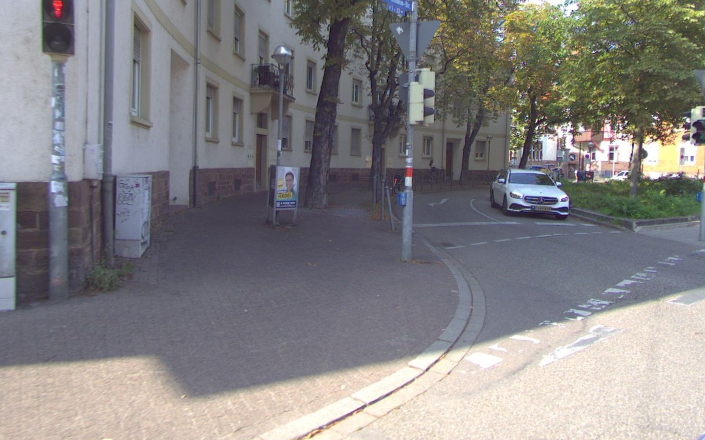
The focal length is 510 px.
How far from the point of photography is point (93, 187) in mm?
5248

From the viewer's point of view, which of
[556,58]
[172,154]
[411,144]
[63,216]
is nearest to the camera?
[63,216]

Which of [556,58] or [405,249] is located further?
[556,58]

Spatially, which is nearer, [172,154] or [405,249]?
[405,249]

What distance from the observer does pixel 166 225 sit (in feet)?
29.9

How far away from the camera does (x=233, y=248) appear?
302 inches

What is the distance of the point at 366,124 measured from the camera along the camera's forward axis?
33.0 metres

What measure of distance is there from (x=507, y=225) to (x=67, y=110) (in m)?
11.0

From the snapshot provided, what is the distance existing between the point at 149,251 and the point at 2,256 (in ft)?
8.42

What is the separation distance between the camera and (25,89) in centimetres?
450

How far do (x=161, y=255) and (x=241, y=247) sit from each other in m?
1.41

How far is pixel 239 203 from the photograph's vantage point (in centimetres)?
1434

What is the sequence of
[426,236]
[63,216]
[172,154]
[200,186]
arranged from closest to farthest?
[63,216] < [426,236] < [172,154] < [200,186]

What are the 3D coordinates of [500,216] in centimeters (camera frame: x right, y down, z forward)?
(430, -13, 1533)

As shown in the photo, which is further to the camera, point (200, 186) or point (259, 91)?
point (259, 91)

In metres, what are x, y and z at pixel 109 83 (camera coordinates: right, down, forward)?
(-3.09, -1.67, 6.17)

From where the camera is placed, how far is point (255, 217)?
450 inches

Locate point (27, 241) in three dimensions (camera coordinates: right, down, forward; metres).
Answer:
(-3.08, 0.20, 4.63)

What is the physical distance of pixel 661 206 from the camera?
16.1 m

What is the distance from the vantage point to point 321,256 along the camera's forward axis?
7.98 metres

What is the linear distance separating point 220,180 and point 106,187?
10.2 metres

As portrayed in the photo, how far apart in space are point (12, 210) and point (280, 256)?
3843mm

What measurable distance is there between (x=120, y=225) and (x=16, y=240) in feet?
6.42
